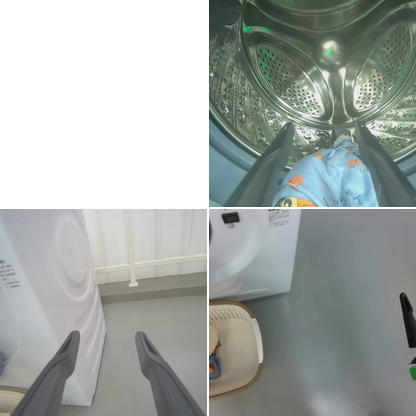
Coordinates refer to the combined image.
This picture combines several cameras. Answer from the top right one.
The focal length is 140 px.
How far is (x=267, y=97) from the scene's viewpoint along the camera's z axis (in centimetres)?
48.1

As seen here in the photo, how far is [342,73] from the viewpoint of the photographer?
432 mm

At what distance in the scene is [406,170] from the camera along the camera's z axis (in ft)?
0.567

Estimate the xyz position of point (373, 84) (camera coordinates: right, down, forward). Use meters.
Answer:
(0.203, -0.062, 0.460)

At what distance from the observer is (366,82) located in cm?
45.6

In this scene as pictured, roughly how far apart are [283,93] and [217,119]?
300 mm

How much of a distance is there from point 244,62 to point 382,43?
0.402 metres

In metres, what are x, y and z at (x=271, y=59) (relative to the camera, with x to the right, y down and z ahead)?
(-0.122, -0.131, 0.445)

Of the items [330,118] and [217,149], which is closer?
[217,149]

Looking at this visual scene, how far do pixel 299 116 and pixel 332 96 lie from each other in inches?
5.41

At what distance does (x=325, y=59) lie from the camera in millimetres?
418

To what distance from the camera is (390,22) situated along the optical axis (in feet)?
1.219

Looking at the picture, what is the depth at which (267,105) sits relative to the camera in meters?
0.462

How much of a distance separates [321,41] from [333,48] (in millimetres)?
37

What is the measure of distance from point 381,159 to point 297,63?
407 mm

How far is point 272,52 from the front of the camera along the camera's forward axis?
43.5cm

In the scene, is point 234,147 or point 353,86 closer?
point 234,147

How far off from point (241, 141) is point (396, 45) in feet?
1.502

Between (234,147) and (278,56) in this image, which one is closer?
(234,147)

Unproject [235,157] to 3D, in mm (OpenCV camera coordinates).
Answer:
(-100, 70, 190)

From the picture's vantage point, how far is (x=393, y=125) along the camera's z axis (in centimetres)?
39.0
